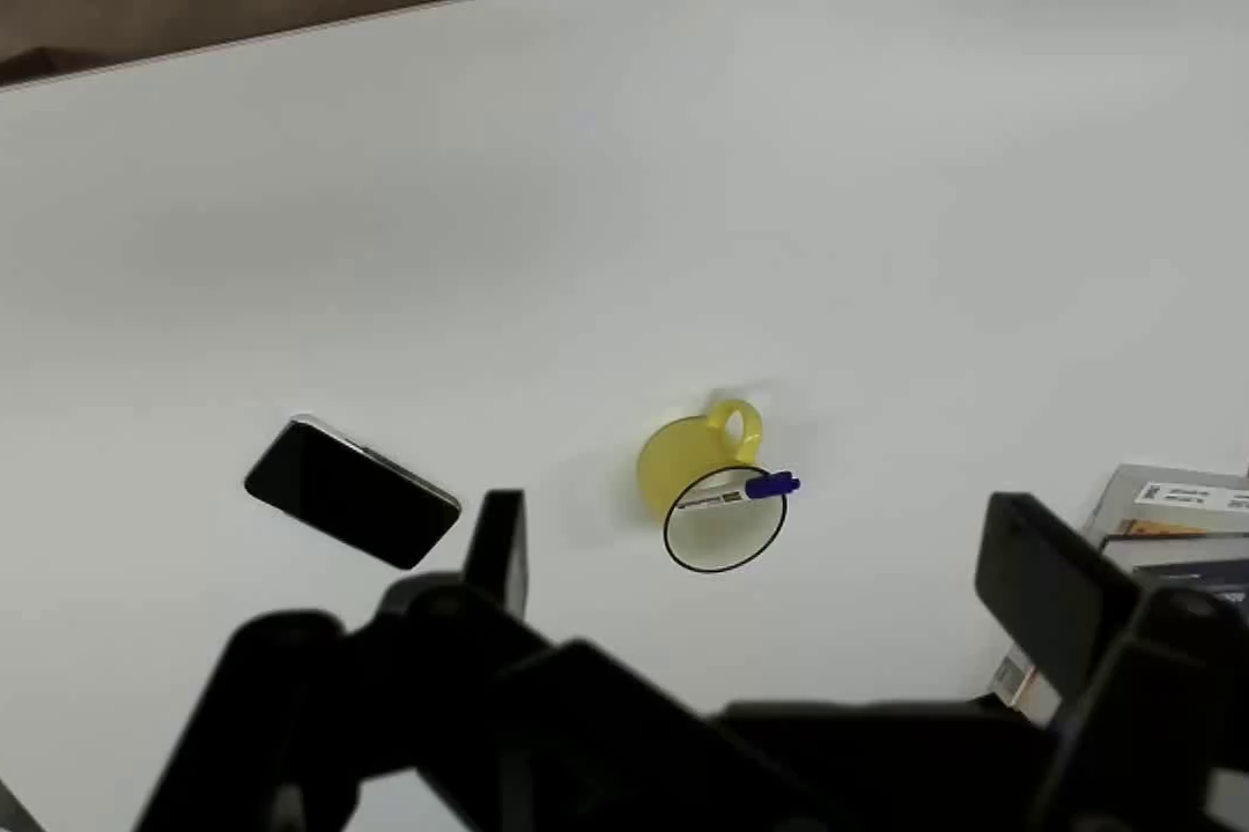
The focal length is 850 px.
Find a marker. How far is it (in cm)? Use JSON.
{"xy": [777, 483], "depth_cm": 60.7}
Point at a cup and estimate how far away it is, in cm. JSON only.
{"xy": [716, 539], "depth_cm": 67.0}
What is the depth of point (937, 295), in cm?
68.5
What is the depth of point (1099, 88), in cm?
63.2
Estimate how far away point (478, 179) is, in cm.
54.4
